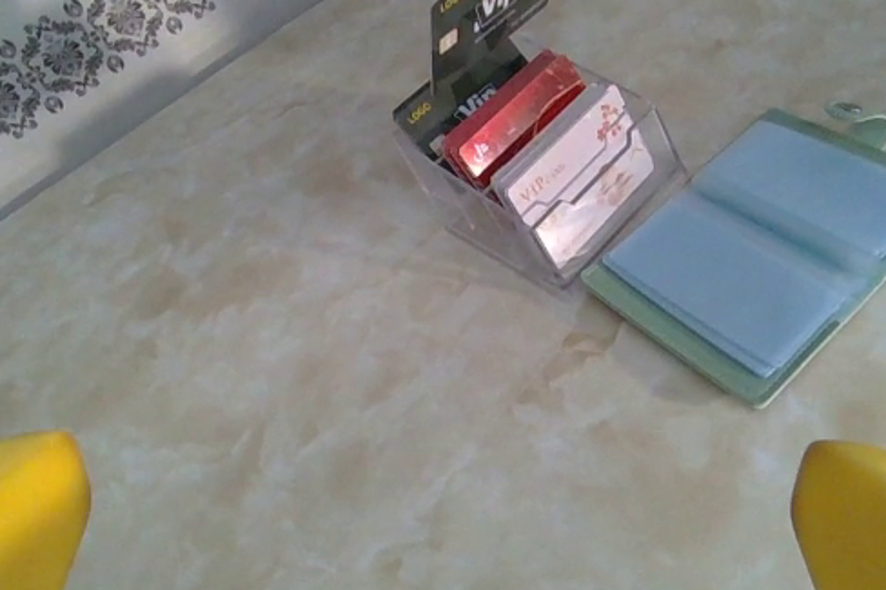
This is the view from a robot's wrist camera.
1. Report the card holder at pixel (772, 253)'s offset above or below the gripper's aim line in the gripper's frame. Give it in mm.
Down 92 millimetres
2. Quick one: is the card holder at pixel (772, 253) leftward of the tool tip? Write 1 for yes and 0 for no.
0
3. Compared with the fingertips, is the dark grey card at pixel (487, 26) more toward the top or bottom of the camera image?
Top
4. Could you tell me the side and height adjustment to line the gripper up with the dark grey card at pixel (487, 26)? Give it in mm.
Right 23 millimetres, then up 1 millimetre
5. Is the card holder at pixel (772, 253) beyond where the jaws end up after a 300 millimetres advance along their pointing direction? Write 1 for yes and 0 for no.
0
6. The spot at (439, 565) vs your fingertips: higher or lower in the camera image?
Lower
